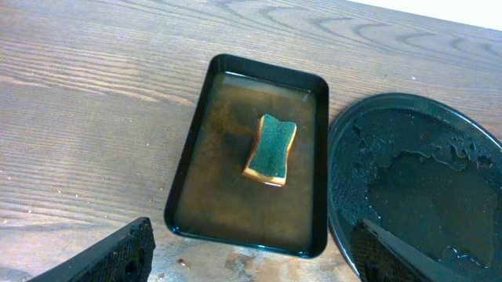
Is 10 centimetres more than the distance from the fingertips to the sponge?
No
